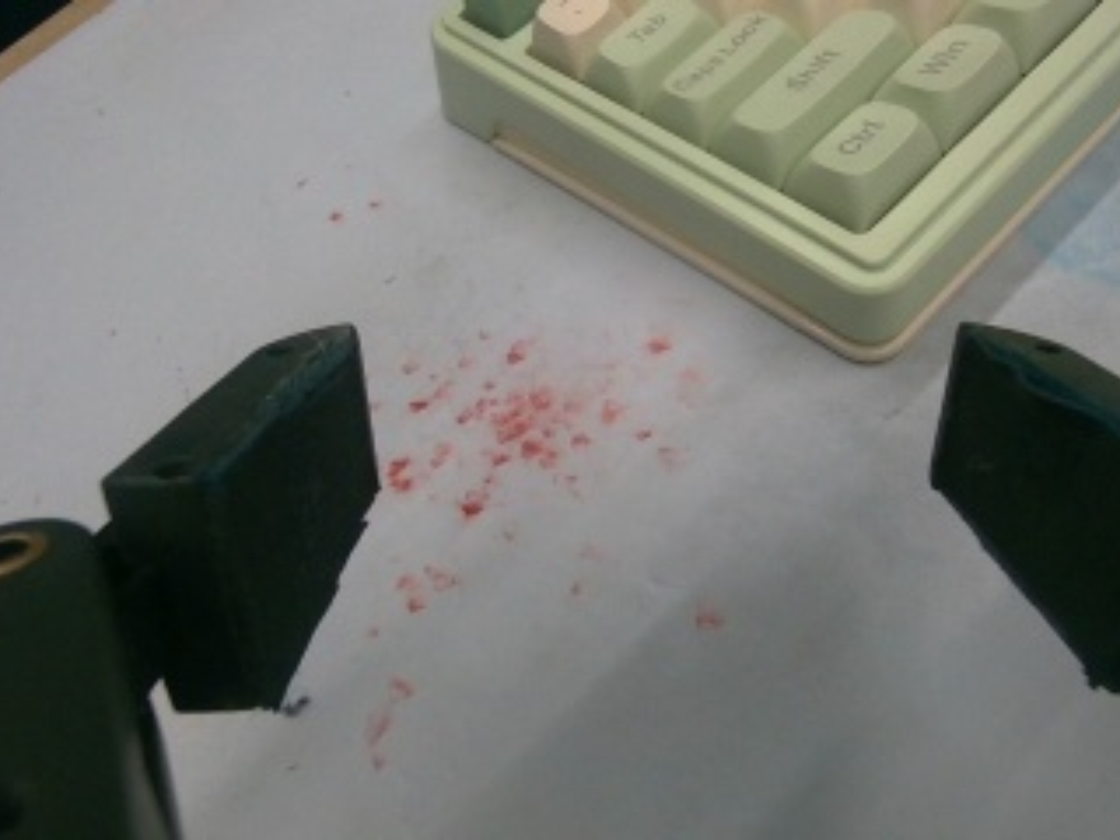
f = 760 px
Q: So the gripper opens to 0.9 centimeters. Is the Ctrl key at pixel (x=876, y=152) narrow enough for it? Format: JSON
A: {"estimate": false}
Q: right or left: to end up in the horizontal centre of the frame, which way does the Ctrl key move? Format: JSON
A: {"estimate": "left"}
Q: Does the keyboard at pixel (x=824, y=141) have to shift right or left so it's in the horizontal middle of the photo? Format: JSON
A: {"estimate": "left"}
